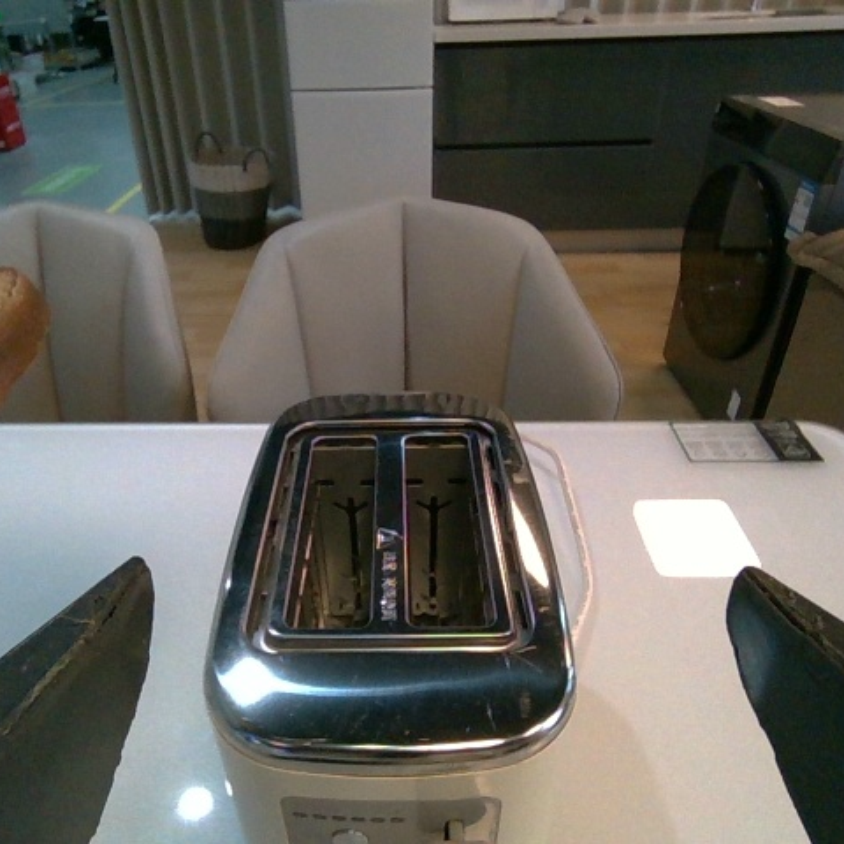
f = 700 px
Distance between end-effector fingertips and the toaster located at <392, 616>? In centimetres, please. About 20.4 centimetres.
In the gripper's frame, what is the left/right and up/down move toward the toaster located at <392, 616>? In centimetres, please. Left 0.4 centimetres / down 14.7 centimetres.
